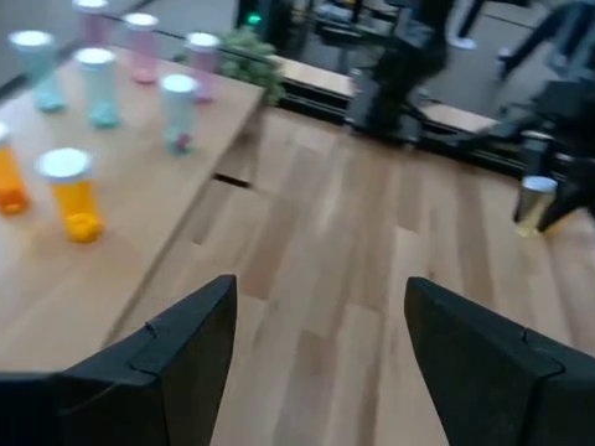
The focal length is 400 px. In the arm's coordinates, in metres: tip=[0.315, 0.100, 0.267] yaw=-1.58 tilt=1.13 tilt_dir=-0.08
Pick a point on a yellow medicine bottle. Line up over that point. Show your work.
Yellow medicine bottle: at (65, 162)
Spot straight below the gripper: below the picture
Gap right in the picture ≈ -0.133 m
Gap up in the picture ≈ 0.125 m
Picture right, in the arm's axes = (cos(yaw), sin(yaw)) = (cos(-1.58), sin(-1.58)) = (-0.009, -1.000)
Picture up, in the arm's axes = (-sin(yaw), cos(yaw)) = (1.000, -0.009)
Move = gap right × picture right + gap up × picture up = -0.133 × (-0.009, -1.000) + 0.125 × (1.000, -0.009) = (0.126, 0.132) m
Target = tip + move = (0.315, 0.100) + (0.126, 0.132) = (0.441, 0.232) m
Distance to move = √(0.126² + 0.132²) = 0.182 m
Lined up already (within 0.02 m)? 0.182 ≥ 0.02, so no
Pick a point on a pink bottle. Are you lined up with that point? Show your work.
Pink bottle: at (203, 42)
Spot straight below the gripper: below the picture
Gap right in the picture ≈ -0.083 m
Gap up in the picture ≈ 0.313 m
Picture right, in the arm's axes = (cos(yaw), sin(yaw)) = (cos(-1.58), sin(-1.58)) = (-0.009, -1.000)
Picture up, in the arm's axes = (-sin(yaw), cos(yaw)) = (1.000, -0.009)
Move = gap right × picture right + gap up × picture up = -0.083 × (-0.009, -1.000) + 0.313 × (1.000, -0.009) = (0.314, 0.080) m
Target = tip + move = (0.315, 0.100) + (0.314, 0.080) = (0.629, 0.180) m
Distance to move = √(0.314² + 0.080²) = 0.324 m
Lined up (within 0.02 m)? 0.324 ≥ 0.02, so no
